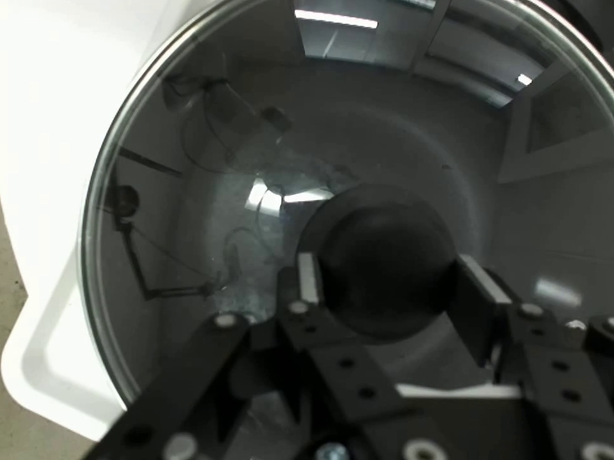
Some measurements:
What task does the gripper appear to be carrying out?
Grasping a lid by its knob
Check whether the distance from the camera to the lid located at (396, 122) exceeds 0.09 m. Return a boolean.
True
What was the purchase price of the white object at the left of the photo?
The purchase price of the white object cannot be determined from the photo.
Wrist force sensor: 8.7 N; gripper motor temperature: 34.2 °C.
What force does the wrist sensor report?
8.7 N
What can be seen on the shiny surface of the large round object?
The surface shows reflections of bright lights and of the surrounding room.
